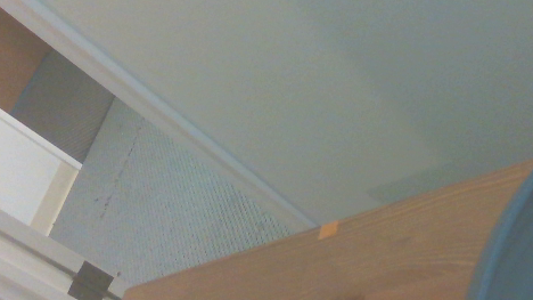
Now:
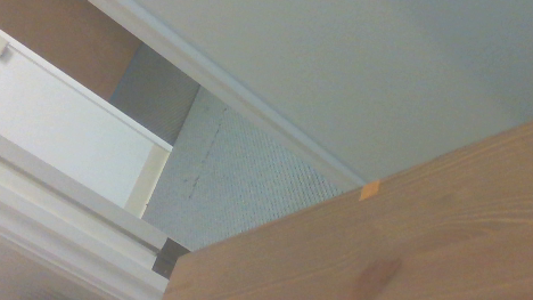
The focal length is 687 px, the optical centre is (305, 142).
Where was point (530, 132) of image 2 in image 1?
[478, 183]
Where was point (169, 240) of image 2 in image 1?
[85, 262]
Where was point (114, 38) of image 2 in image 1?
[18, 48]
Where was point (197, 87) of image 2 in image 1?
[109, 103]
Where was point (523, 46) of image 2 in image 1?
[453, 92]
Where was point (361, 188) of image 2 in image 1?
[320, 228]
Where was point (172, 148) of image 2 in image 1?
[81, 166]
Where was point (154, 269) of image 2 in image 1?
[70, 293]
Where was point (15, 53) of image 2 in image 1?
out of view
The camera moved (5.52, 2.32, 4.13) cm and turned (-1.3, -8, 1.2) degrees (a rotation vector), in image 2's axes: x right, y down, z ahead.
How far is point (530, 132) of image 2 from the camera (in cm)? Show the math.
Match in image 1: (478, 183)
Lens distortion: small
Without the rotation = (478, 183) rotated by (1.3, 8, -1.2) degrees = (585, 164)
Disparity in x = 585 - 530 = 55 px
Pixels from centre = 585 - 305 = 280 px
Depth = (focal length * move right - pixels from centre * move ahead) / disparity = (687 * 5.52 - 280 * 4.13) / 55 = (3792.24 - 1156.4) / 55 = 2635.84 / 55 = 47.9 cm
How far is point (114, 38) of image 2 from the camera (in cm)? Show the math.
Match in image 1: (18, 48)
Lens distortion: small
Without the rotation = (18, 48) rotated by (1.3, 8, -1.2) degrees = (122, 42)
Disparity in x = 122 - 114 = 8 px, too small to triangulate
Depth ≈ 455.5 cm
